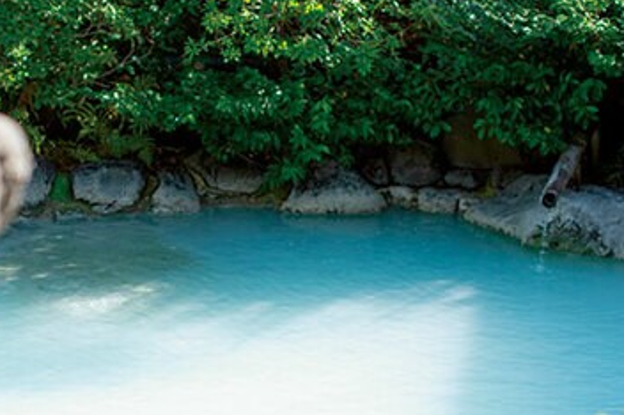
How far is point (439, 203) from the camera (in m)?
10.96
